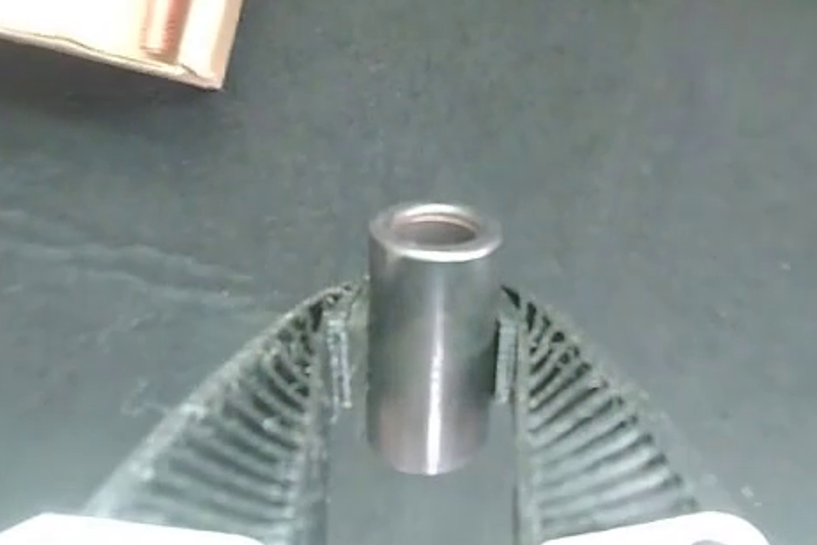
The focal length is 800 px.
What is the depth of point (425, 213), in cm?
12.1
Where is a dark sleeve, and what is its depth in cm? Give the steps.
Position in the image: (434, 315)
Endpoints: (427, 475), (436, 204)
Span in the image = sqrt((436 - 427)^2 + (475 - 204)^2) = 271 px
Physical span: about 4.0 cm
Depth = focal length * physical span / span in the image = 800 * 4.0 / 271 = 11.8 cm
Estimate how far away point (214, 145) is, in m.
0.236
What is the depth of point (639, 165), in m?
0.257
